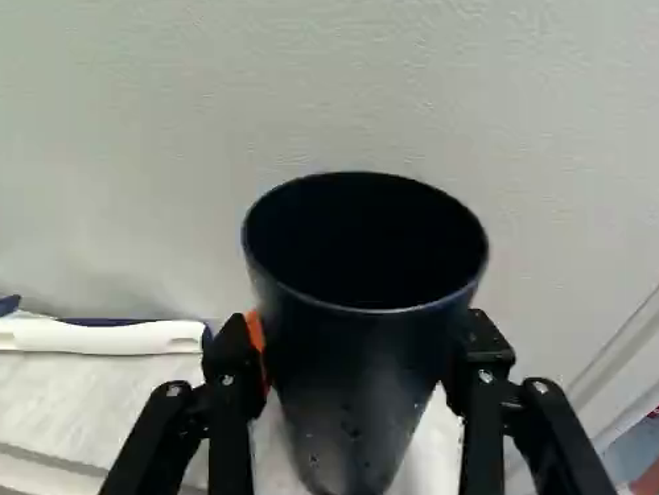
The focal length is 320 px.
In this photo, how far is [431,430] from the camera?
0.223 m

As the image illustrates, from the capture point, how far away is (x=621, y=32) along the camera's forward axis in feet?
0.367

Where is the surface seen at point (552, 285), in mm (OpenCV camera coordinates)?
(135, 23, 181)

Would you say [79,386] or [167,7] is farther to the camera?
[79,386]

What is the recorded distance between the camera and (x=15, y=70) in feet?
0.547

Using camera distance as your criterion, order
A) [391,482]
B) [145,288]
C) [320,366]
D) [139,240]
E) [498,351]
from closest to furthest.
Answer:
[320,366], [498,351], [391,482], [139,240], [145,288]

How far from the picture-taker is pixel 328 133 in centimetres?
15.5

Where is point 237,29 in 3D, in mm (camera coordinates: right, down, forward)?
(-40, -95, 138)

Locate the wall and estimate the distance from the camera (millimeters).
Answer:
[369, 56], 134 millimeters

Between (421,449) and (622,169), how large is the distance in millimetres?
205

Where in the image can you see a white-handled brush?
(77,335)

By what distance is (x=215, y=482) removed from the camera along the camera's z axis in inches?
3.65

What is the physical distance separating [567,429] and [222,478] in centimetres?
10.8

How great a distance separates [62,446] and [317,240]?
0.656 feet

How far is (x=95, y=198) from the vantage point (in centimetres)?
20.4

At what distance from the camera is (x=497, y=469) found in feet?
0.292

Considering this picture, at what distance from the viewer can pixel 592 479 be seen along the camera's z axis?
83 mm

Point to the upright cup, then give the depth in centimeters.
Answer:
(351,420), 11.4 centimeters

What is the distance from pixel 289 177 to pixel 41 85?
5.36 inches

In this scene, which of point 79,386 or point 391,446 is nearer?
point 391,446
